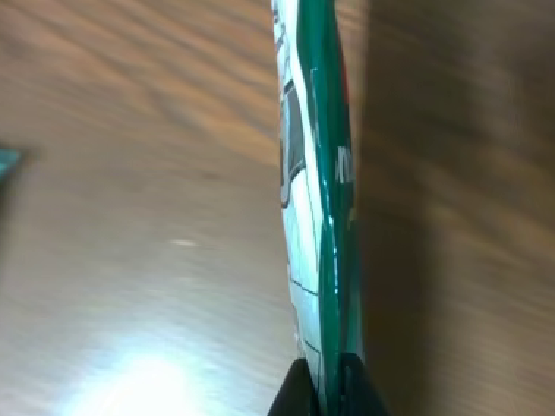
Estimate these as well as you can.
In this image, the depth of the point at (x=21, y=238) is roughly 24.3 centimeters.
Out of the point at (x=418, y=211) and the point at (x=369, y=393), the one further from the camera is the point at (x=418, y=211).
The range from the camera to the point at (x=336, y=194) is 8.5 centimeters.
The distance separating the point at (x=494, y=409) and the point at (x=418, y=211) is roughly 10.2 centimeters.
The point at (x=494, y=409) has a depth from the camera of 21.7 centimeters.
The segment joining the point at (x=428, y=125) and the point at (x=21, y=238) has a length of 20.9 centimeters.
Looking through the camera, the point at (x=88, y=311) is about 23.6 centimeters away.
